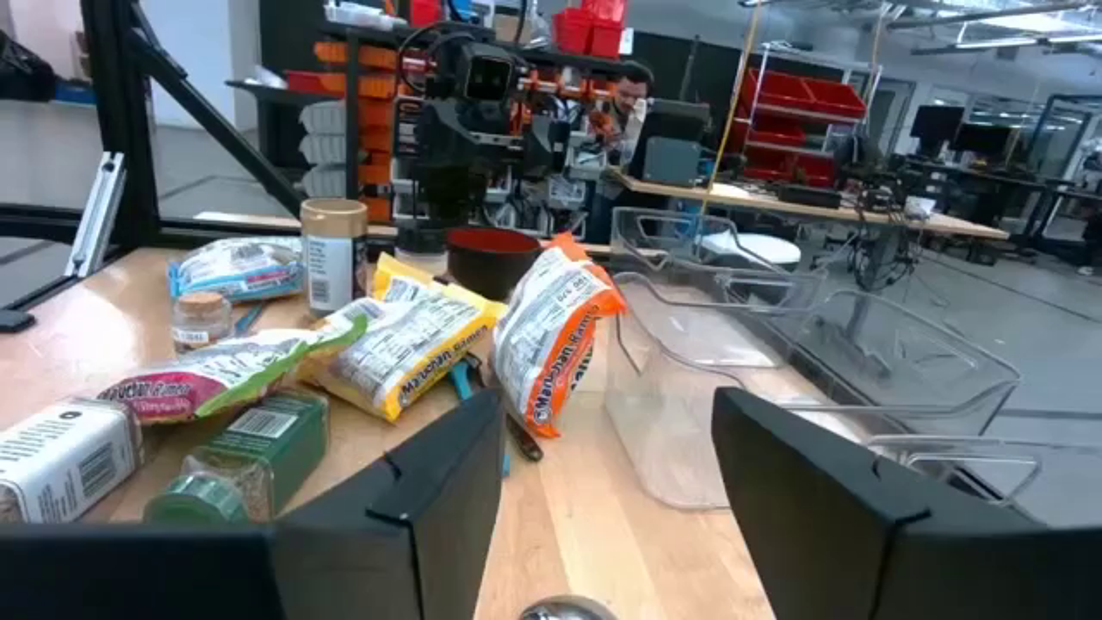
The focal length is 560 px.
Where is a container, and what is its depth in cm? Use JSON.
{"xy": [334, 216], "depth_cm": 49.4}
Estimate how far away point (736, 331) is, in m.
0.57
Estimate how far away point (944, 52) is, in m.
4.71
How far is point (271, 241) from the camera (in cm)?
58.7
